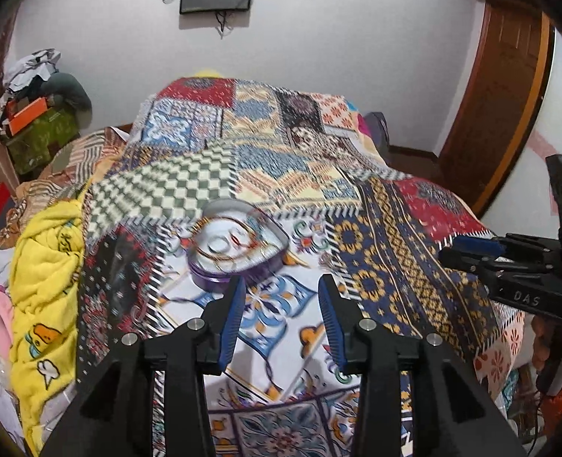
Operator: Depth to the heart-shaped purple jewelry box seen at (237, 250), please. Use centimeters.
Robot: It's about 22.0 cm away.
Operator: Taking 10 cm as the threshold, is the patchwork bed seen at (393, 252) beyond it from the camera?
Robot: yep
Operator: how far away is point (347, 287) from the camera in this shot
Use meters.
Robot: Somewhere near 0.232 m.
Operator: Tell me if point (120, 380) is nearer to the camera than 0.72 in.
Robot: nope
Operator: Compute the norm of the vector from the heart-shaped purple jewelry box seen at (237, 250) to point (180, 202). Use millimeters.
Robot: It comes to 110 mm.
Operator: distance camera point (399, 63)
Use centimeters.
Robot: Roughly 117.4 cm from the viewpoint.
